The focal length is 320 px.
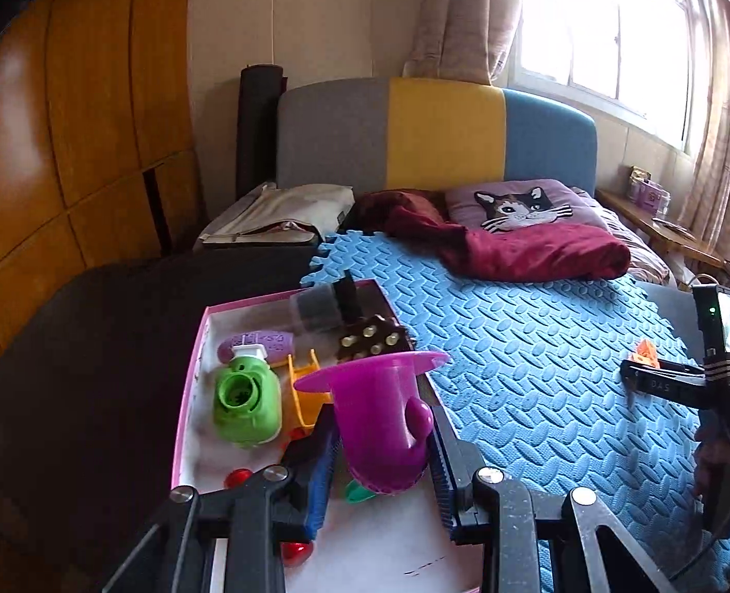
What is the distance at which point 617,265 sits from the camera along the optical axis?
38.6 cm

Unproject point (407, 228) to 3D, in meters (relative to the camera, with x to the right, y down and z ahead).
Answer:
(0.067, -0.111, 0.504)

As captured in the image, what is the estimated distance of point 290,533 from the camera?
0.06 m

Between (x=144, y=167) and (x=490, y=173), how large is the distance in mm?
1214

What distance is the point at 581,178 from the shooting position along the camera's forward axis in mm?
870

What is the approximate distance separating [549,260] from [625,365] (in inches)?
7.69

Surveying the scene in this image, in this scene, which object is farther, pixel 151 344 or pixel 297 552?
pixel 151 344

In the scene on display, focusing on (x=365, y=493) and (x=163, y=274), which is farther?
(x=163, y=274)

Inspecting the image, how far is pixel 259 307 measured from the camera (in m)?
0.32

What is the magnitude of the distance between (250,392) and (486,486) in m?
0.19

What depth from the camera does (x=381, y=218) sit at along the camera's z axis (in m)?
0.72

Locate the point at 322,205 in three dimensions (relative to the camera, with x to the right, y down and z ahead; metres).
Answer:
(-0.097, -0.205, 0.692)

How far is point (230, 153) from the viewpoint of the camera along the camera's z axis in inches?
48.78

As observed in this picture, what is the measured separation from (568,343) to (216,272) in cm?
50.3

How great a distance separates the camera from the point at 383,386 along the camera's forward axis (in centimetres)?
9.6

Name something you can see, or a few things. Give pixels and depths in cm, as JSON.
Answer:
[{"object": "dark cylinder", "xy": [319, 308], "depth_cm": 29.1}, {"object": "purple flanged toy", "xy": [384, 414], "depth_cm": 9.3}, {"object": "cat pillow", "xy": [523, 207], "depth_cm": 74.9}, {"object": "pink-rimmed tray", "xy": [190, 414], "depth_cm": 21.2}, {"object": "lilac capsule", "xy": [277, 345], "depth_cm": 26.4}]

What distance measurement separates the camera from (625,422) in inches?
8.06

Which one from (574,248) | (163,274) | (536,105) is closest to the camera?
(574,248)
